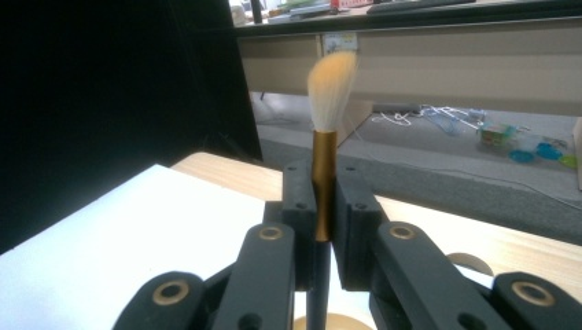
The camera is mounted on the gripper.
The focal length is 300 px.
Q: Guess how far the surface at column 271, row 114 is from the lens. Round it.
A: Approximately 253 centimeters
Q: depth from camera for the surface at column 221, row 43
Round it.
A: Approximately 127 centimeters
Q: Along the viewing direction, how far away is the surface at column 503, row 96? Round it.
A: Approximately 127 centimeters
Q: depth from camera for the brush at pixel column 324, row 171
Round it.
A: Approximately 9 centimeters
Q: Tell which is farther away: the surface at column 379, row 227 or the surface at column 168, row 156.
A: The surface at column 168, row 156
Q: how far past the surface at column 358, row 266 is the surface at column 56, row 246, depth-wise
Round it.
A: Approximately 33 centimeters
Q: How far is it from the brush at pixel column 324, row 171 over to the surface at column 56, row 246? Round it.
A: Approximately 48 centimeters
